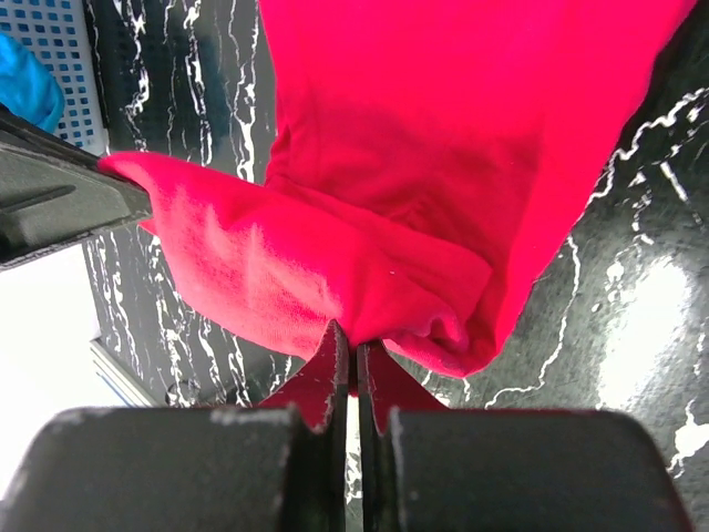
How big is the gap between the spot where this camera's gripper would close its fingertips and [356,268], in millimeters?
21

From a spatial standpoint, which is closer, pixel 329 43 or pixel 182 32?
pixel 329 43

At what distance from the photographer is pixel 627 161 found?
18.2cm

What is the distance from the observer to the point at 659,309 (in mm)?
192

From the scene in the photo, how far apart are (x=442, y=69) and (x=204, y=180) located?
0.124 metres

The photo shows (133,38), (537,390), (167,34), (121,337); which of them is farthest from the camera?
(121,337)

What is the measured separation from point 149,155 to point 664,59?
0.719 feet

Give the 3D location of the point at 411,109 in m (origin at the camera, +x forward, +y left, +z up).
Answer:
(0.225, -0.027, 0.084)

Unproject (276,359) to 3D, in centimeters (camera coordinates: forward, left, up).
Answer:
(40.4, 7.7, -8.3)

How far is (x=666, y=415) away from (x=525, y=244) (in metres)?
0.105

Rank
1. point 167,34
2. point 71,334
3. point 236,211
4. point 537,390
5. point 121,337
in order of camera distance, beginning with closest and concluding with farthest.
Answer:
1. point 236,211
2. point 537,390
3. point 167,34
4. point 121,337
5. point 71,334

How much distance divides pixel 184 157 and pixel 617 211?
1.150ft

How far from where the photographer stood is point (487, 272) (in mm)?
214

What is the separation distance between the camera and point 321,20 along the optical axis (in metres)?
0.238

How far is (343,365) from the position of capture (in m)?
0.103

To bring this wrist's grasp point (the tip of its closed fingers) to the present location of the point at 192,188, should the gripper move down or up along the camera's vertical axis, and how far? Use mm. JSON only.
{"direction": "up", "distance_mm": 55}

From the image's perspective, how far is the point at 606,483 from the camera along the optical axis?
31 mm

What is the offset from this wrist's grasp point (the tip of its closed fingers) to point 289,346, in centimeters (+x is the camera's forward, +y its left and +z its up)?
(2.2, 2.6, -1.0)

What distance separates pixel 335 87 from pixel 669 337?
21.3 centimetres

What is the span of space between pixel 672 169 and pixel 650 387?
4.03 inches

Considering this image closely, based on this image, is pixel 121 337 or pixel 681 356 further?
pixel 121 337

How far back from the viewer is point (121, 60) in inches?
16.13

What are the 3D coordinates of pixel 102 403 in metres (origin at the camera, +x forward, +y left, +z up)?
(0.877, 0.524, -0.272)

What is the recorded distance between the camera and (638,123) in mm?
175

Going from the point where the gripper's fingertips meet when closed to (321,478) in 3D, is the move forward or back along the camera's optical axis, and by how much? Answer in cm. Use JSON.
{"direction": "back", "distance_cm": 9.5}

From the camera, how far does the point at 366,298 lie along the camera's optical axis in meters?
0.136

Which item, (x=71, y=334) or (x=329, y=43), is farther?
(x=71, y=334)
